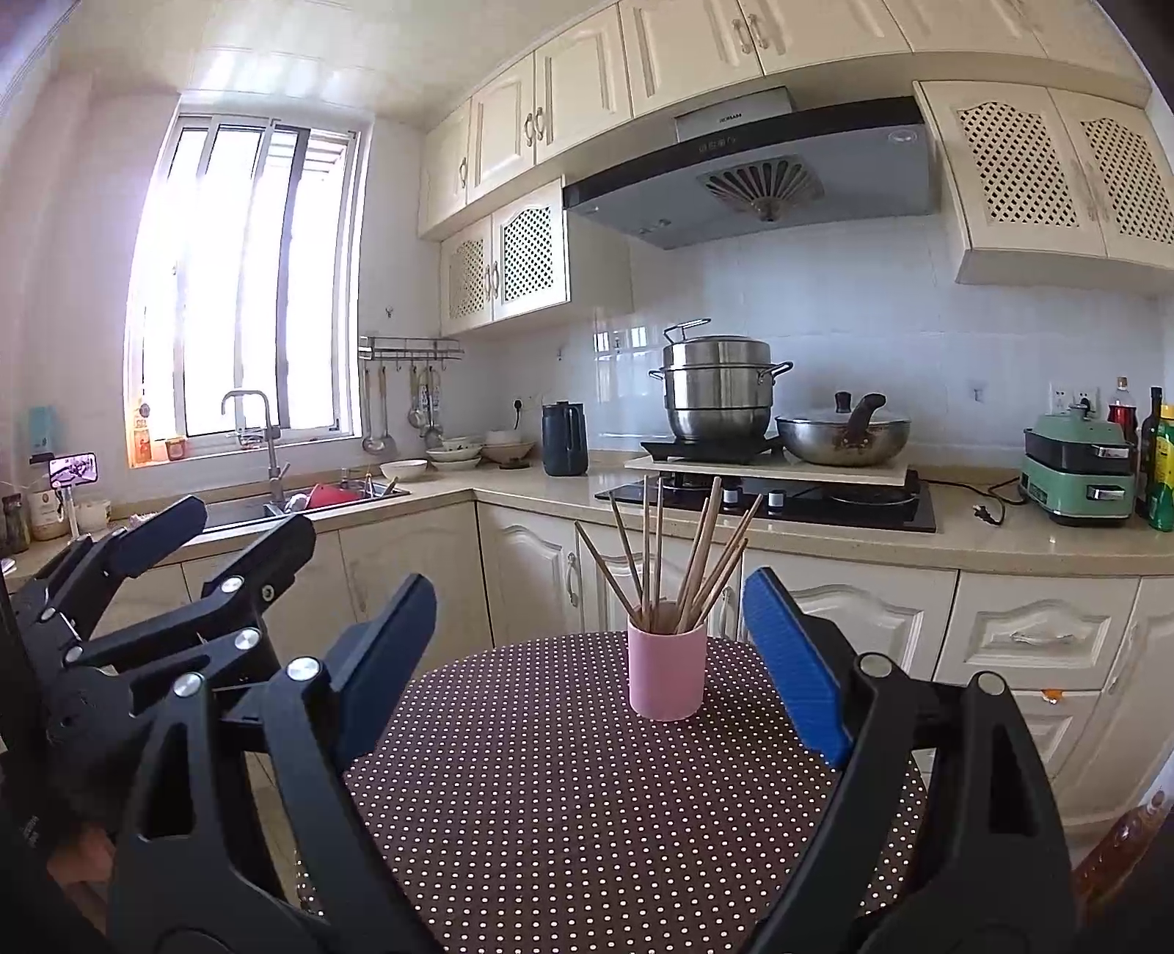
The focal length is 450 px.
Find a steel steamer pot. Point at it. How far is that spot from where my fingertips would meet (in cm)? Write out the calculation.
Where the fingertips would meet: at (592, 576), depth ≈ 12.9 cm
Steel steamer pot: at (719, 379), depth ≈ 89.8 cm
Ahead = object depth - fingertip depth = 89.8 - 12.9 = 76.9 cm
Right of the fingertips ≈ 27.0 cm
Down from the fingertips ≈ -18.8 cm
Distance = √(ahead² + right² + down²) = √(76.9² + 27.0² + (-18.8)²) = 83.6 cm
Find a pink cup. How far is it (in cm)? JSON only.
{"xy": [666, 667], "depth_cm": 35.5}
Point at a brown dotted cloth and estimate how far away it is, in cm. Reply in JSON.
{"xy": [536, 816], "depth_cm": 25.3}
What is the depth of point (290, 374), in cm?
129.8
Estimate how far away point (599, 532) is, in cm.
89.8
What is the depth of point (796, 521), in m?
0.690
